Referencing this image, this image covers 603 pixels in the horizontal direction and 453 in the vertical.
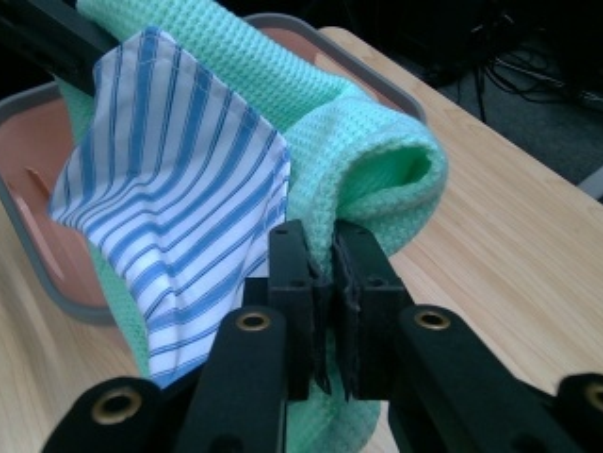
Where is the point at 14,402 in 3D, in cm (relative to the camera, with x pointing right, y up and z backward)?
(-17.9, -11.0, -24.5)

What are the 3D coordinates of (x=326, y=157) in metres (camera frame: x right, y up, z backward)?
(0.006, 0.016, -0.095)

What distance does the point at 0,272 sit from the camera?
294 mm

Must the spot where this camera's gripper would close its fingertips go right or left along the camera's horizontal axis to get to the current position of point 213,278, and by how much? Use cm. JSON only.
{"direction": "left", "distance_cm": 2.6}

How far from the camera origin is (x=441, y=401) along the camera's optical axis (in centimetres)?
5.3

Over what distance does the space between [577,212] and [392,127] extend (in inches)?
14.38

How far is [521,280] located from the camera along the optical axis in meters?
0.332

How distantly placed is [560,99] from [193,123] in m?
1.821

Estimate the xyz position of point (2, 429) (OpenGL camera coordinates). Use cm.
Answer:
(-18.0, -12.2, -23.7)

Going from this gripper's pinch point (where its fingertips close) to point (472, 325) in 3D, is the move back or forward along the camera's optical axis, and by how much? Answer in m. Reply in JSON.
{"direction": "forward", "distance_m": 0.192}

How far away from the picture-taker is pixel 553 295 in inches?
12.86

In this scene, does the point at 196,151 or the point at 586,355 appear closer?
the point at 196,151

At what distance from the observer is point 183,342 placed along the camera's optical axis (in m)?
0.095

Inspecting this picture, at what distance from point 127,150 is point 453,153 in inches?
13.83

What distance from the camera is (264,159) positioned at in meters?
0.112

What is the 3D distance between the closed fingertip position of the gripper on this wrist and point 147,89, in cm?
6.5

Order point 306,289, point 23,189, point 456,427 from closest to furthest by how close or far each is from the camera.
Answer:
point 456,427 < point 306,289 < point 23,189

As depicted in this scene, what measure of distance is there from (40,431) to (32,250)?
116 mm

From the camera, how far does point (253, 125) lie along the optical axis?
114 mm

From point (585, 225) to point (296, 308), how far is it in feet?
1.279

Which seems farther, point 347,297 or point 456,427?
point 347,297

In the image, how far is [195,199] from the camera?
11.8 cm

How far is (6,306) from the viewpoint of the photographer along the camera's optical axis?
0.280 metres

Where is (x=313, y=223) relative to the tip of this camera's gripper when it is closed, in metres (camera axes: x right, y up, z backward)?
(-0.001, 0.007, 0.021)

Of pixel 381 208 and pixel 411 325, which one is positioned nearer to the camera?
pixel 411 325

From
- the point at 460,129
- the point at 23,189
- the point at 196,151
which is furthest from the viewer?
the point at 460,129

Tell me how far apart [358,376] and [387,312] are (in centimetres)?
1.3
